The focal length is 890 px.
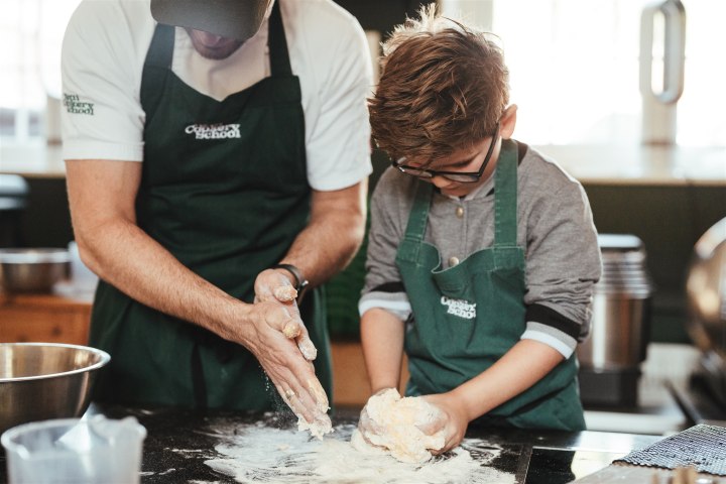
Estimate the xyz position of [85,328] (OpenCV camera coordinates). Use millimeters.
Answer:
(-885, 275, 2834)

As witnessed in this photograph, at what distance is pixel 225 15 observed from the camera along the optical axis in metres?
1.38

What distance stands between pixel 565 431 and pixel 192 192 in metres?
0.81

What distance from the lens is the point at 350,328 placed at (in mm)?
2816

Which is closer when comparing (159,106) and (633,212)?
(159,106)

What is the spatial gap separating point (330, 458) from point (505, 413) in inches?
15.1

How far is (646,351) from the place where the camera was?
272 cm

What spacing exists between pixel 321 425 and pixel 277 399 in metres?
0.14

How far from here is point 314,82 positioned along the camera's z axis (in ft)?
5.64

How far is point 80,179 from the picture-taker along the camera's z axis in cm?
161

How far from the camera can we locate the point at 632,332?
2637 mm

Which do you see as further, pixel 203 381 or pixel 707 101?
pixel 707 101

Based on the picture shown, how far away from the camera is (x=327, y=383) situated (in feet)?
5.87

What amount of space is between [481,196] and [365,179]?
349 millimetres

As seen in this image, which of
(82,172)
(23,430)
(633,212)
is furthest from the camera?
(633,212)

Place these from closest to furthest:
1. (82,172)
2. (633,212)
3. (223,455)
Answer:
(223,455) < (82,172) < (633,212)

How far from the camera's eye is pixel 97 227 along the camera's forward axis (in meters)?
1.59

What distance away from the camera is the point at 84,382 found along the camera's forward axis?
122 centimetres

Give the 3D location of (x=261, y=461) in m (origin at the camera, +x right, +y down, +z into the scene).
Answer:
(-0.14, 0.31, 1.26)

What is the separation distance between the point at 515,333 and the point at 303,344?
392mm

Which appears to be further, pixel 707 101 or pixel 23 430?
pixel 707 101

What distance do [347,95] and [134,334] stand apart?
626mm

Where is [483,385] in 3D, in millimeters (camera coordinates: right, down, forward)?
(192, 229, 1419)
